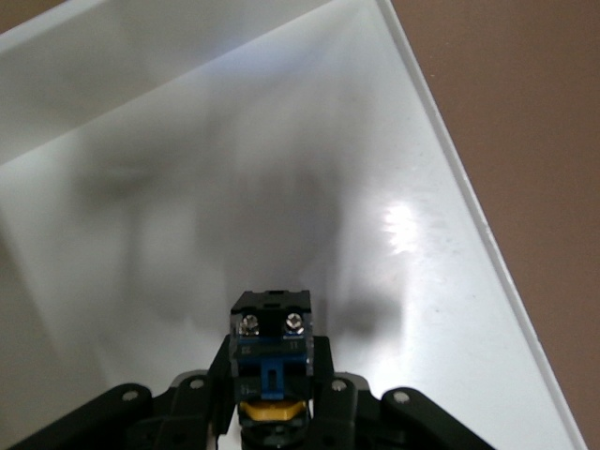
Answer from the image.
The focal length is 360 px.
<question>i need the depth for the spot at x=69, y=114
I need it in centimeters. Digits only.</question>
<answer>16</answer>
<question>Are the camera and the spot at x=577, y=210 separated by more than 38 cm? Yes or no?</question>
<answer>no</answer>
<question>Range to the spot at x=250, y=28 (centimeters)? Digits only.</question>
<answer>15</answer>
<question>At what distance from the camera does the spot at x=22, y=139 appear (centimeters)? Digits only.</question>
<answer>16</answer>
<question>How far does the camera sit from the spot at x=142, y=212 (centimeters)? Digits only.</question>
<answer>17</answer>
